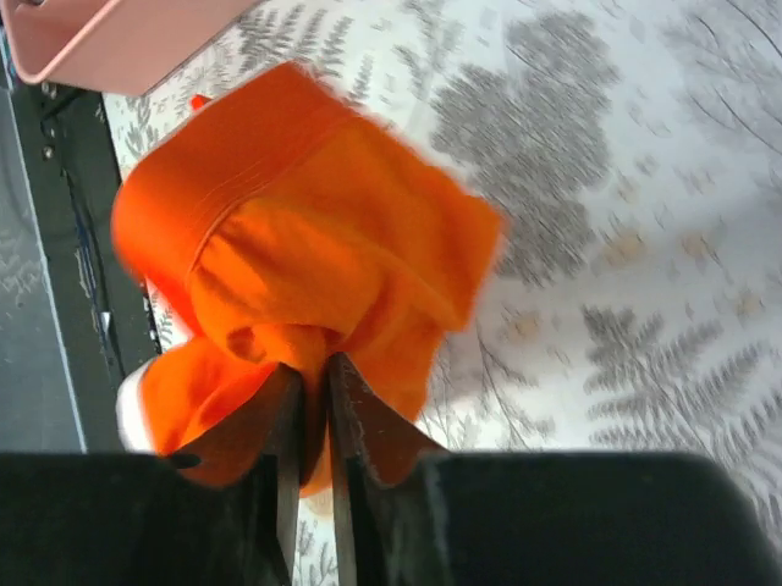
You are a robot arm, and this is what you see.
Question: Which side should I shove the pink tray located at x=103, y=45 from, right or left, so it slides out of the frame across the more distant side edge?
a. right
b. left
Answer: b

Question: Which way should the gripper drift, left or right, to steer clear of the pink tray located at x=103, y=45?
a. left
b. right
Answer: b

